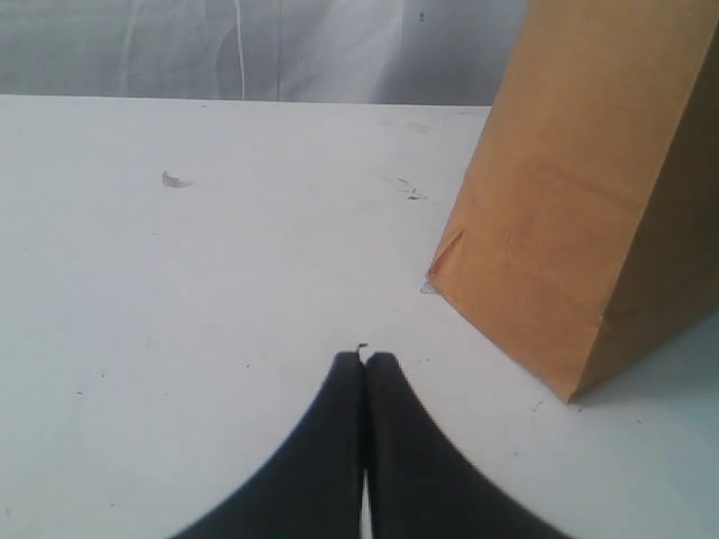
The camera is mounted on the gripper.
If you measured from the camera, would the bag near (583, 202) or the spot at (83, 253) be closer? -> The bag near (583, 202) is closer.
So how far is the spot at (509, 79) from the bag near (583, 202)? (Unit: centimeters) -> Straight line: 8.9cm.
Can you tell how far the spot at (509, 79) is from the camera? (Unit: centimeters) -> The depth is 32.8cm.
